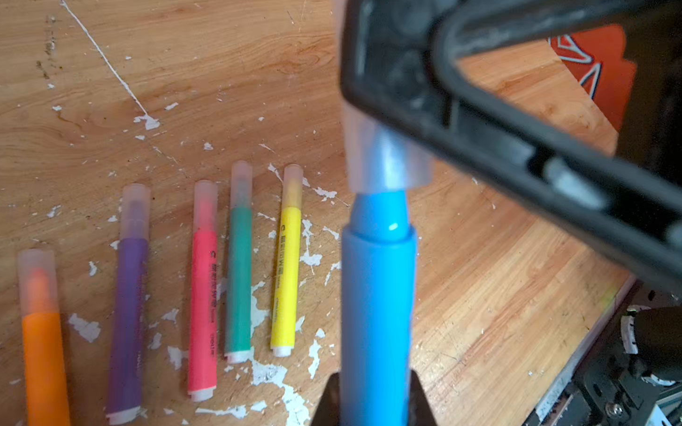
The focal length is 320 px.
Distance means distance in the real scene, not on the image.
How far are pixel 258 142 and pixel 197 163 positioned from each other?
0.166 feet

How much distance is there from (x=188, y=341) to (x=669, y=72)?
9.77 inches

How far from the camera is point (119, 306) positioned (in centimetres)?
20.3

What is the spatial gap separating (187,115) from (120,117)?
4.5cm

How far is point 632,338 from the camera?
288 millimetres

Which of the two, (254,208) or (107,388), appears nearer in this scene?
(107,388)

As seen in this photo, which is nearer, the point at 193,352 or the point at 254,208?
the point at 193,352

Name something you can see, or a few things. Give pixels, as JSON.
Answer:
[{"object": "blue pen", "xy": [376, 327]}]

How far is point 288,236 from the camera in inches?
9.48

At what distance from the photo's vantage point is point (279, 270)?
234 mm

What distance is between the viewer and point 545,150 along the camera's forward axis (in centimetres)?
4.0

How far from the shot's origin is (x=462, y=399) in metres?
0.244

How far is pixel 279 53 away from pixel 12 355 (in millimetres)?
280

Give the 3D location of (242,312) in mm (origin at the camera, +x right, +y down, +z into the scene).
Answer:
(-64, 62, 218)

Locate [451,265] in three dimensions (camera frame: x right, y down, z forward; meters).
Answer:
(0.102, 0.044, 0.283)

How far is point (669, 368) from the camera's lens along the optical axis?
0.267 m

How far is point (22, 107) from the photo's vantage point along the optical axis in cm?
23.8
